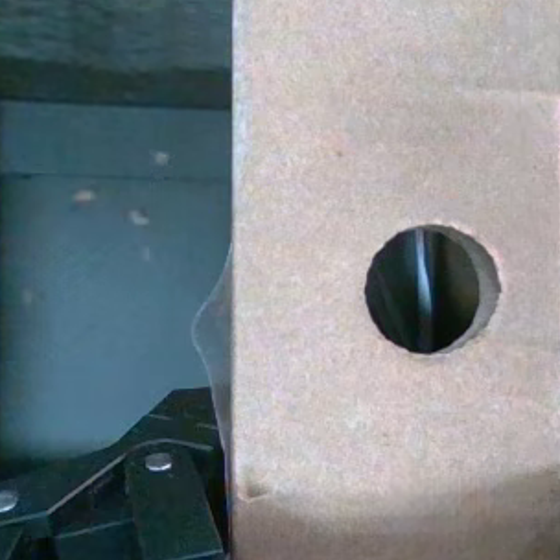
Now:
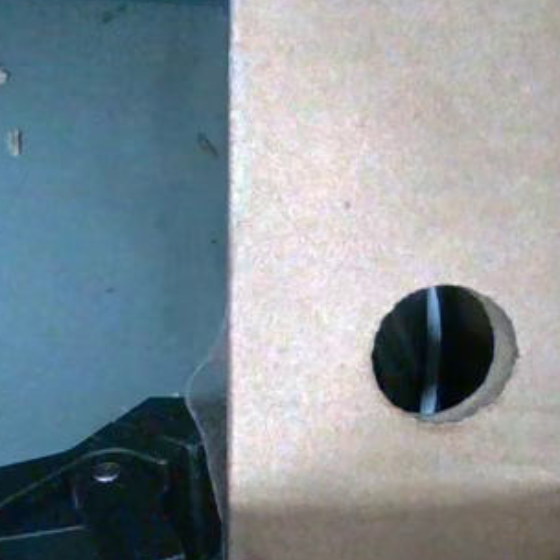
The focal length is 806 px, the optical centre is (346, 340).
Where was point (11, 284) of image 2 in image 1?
[141, 330]
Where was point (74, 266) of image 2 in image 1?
[176, 320]
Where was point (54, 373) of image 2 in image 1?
[161, 381]
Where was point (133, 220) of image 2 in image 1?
[209, 295]
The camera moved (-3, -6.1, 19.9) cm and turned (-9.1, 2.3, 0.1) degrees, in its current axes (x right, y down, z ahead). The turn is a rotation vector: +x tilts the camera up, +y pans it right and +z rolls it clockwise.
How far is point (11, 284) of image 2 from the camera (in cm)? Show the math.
In image 1: (141, 330)
Lens distortion: small
Corrected for the turn = (141, 330) rotated by (9.1, -2.3, -0.1) degrees = (103, 200)
Shift in x = 103 - 11 = 92 px
Pixels from centre = 103 - 346 = -243 px
Depth = (focal length * move right - pixels from centre * move ahead) / shift = (806 * (-3) - (-243) * 19.9) / 92 = (-2418 - (-4835.7)) / 92 = 2417.7 / 92 = 26.3 cm
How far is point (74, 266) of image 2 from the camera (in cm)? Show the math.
In image 1: (176, 320)
Lens distortion: small
Corrected for the turn = (176, 320) rotated by (9.1, -2.3, -0.1) degrees = (139, 190)
Shift in y = 190 - 266 = -76 px
Pixels from centre = 190 - 340 = -150 px
Depth = (focal length * move down - pixels from centre * move ahead) / shift = (806 * (-6.1) - (-150) * 19.9) / (-76) = (-4916.6 - (-2985)) / (-76) = -1931.6 / (-76) = 25.4 cm
